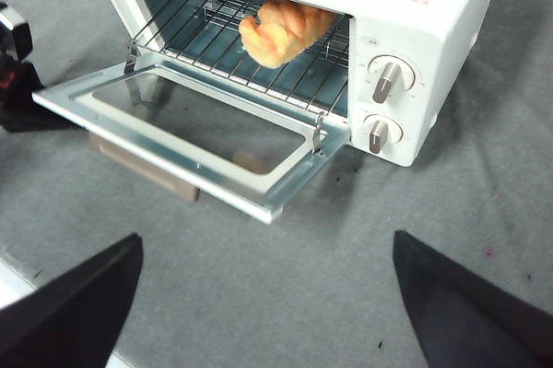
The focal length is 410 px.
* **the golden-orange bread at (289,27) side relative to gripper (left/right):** Right.
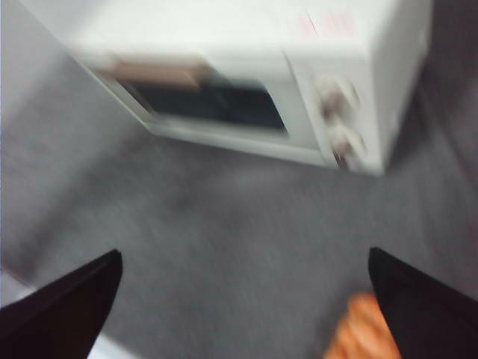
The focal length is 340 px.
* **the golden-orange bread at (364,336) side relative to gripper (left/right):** Right.
